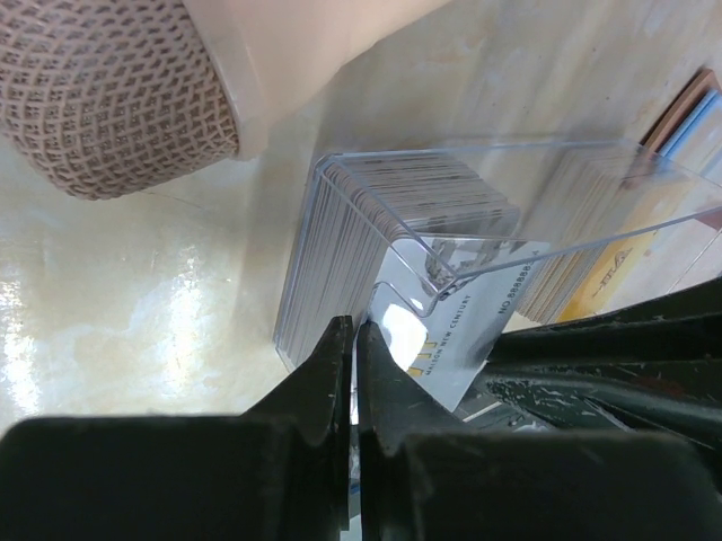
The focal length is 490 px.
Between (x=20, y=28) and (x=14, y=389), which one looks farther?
(x=14, y=389)

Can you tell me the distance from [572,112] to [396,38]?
110mm

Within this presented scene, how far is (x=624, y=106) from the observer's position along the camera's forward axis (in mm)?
235

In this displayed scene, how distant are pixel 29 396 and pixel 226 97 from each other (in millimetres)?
130

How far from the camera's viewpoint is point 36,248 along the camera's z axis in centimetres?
11.9

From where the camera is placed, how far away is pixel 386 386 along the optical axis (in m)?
0.092

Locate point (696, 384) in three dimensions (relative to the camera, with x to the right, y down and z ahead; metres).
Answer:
(0.085, 0.029, 0.124)

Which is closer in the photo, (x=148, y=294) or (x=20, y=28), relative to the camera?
(x=20, y=28)

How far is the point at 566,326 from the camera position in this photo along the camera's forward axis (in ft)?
0.528

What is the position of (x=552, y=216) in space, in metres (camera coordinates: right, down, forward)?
(0.091, -0.026, 0.234)

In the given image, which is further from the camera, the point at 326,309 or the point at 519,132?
the point at 519,132

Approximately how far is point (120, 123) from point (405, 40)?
9.9 centimetres

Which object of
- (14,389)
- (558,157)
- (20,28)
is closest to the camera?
(20,28)

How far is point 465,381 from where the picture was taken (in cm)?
16.9

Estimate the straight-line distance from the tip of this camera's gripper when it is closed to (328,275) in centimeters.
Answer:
2.1

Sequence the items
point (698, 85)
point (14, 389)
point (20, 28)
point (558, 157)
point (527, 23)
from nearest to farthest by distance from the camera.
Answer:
point (20, 28), point (14, 389), point (527, 23), point (558, 157), point (698, 85)

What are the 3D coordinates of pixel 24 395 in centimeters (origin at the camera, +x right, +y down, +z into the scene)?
(-10.3, 3.8, 14.6)

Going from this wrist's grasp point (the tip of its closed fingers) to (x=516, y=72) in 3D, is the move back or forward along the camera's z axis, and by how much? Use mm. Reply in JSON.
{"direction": "forward", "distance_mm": 27}

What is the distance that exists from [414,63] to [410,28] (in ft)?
0.037

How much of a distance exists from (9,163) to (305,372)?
79mm

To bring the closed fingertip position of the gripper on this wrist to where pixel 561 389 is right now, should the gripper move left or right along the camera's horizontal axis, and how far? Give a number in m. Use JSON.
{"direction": "right", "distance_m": 0.063}

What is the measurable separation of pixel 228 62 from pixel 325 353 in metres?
0.065

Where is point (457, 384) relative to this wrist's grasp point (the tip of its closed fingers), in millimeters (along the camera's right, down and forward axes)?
(35, 20, 18)

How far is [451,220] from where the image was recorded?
0.461 feet

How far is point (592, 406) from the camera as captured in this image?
0.148m

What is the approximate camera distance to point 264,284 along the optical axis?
0.174 meters

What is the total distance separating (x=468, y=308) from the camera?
144 millimetres
